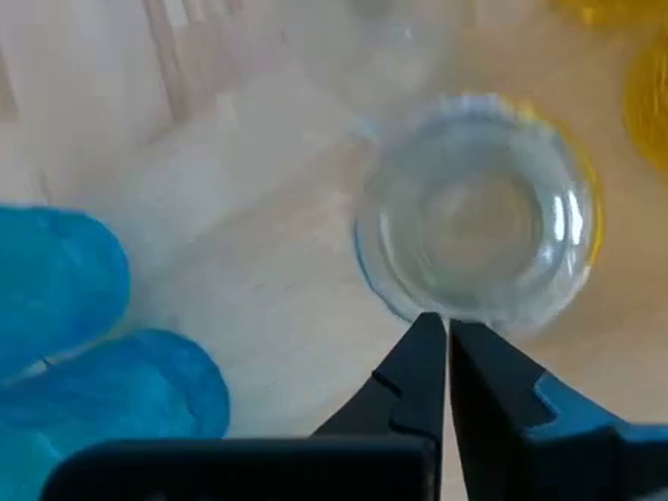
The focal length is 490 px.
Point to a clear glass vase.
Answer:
[475,232]

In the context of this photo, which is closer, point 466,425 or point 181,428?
point 466,425

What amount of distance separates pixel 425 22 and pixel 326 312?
119 millimetres

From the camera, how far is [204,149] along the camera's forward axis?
210 millimetres

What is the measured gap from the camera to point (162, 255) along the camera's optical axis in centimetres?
21.9

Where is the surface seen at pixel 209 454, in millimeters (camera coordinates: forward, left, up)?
(36, 9, -14)

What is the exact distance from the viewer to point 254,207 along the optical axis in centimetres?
20.7

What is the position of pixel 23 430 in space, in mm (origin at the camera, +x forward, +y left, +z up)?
(144, 83, -48)

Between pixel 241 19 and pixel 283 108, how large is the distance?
76 millimetres

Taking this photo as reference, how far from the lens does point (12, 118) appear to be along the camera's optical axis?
0.282m

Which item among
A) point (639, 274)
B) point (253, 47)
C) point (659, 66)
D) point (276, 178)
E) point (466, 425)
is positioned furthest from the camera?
point (253, 47)

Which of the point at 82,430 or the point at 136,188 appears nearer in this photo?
the point at 82,430

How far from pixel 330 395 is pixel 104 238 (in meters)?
0.113

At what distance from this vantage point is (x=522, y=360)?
7.6 cm

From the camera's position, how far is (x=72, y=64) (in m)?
0.270

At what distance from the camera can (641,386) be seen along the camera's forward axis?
0.572ft

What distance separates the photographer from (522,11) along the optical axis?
173 millimetres
